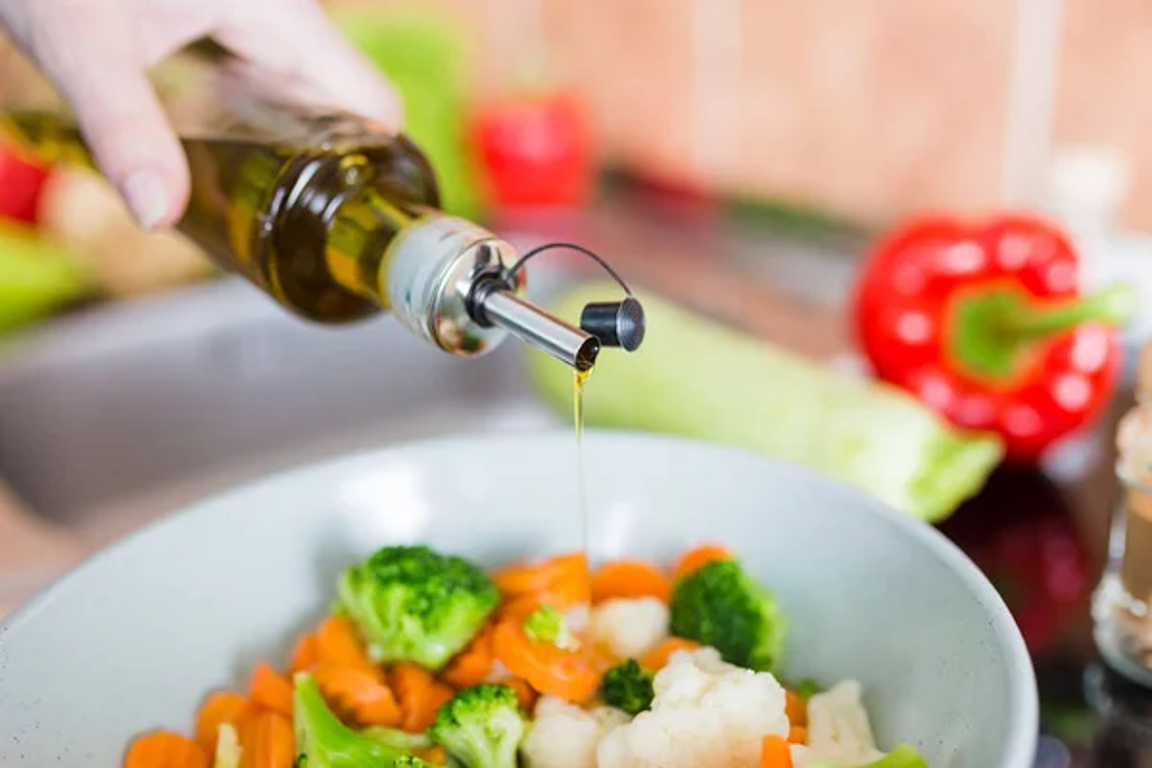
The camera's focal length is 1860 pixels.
Please tell me whether the red bell pepper at 991,327 or the cauliflower floret at 628,624 is farther from the camera. -> the red bell pepper
Estimate the camera's range to the spot at pixel 325,240. (Unit: cm) -> 51.9 centimeters
For the broccoli floret at 417,603 and the blurred green vegetable at 772,408, whose distance to the camera is larger? -> the blurred green vegetable
Give me the depth of the sliced carrot at 546,663. (Unit: cm) -> 48.2 centimeters
Along the viewing direction, how far away is the spot at pixel 893,52 (cm)? -> 84.1 centimeters
